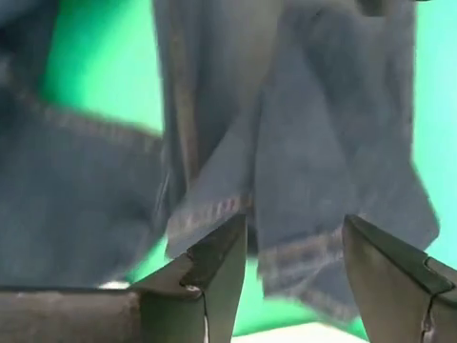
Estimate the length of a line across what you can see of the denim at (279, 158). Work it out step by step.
Actual size: about 19.8 cm
Edges: (180, 164), (410, 152)
Size in pixels = sqrt((410 - 180)^2 + (164 - 152)^2) = 230 px
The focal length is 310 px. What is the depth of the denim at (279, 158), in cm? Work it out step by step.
Depth = focal length * actual size / size in pixels = 310 * 19.8 / 230 = 26.7 cm
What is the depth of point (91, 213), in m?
0.281
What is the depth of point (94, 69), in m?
0.284
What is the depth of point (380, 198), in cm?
24.4
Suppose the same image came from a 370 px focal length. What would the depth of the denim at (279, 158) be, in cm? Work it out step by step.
Depth = focal length * actual size / size in pixels = 370 * 19.8 / 230 = 31.9 cm
